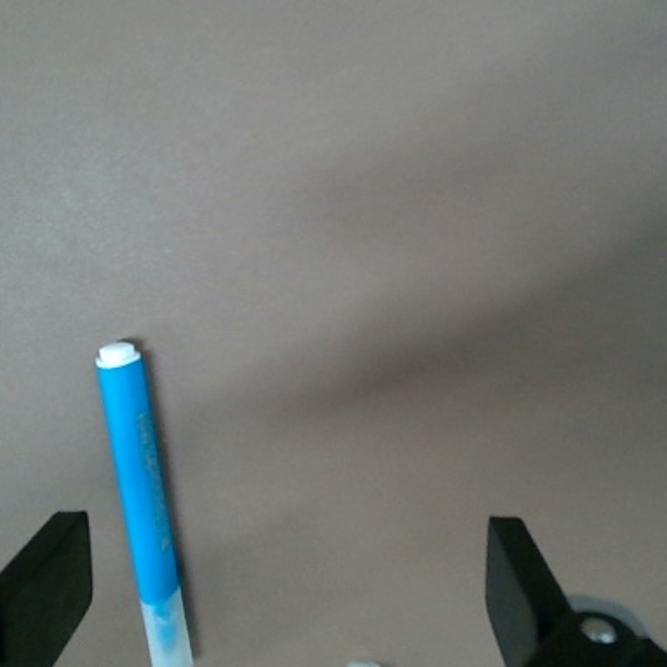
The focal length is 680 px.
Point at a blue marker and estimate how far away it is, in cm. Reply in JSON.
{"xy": [145, 512], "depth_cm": 24.3}
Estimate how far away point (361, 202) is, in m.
0.232
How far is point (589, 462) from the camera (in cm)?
24.6
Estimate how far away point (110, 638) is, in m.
0.265
